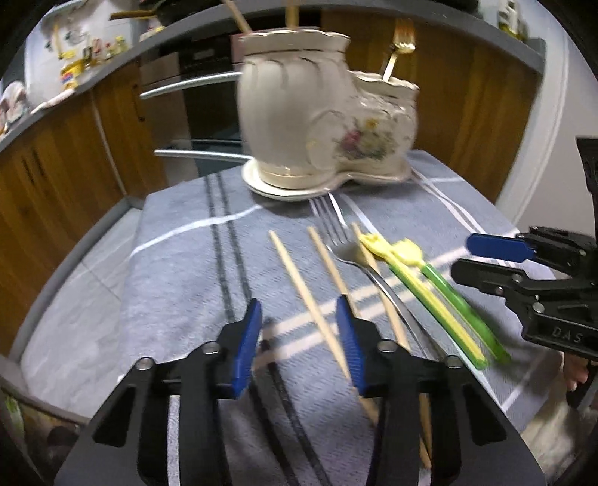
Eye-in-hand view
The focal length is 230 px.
is the camera less than 24 cm away from the white floral ceramic holder near (317, 123)
(A) Yes
(B) No
Answer:
A
Say how far the white floral ceramic holder near (317, 123) is from the striped blue cloth near (186, 261).
(A) 9.1 cm
(B) 14.1 cm
(C) 5.8 cm
Answer:
B
Tell me the distance from the viewpoint to the striped blue cloth near (186, 261).
(A) 16.3 cm
(B) 7.5 cm
(C) 3.5 cm
Answer:
A
The silver fork near (347, 251) to pixel (467, 325), how far?
(A) 23.2 cm
(B) 49.0 cm
(C) 11.0 cm
Answer:
C
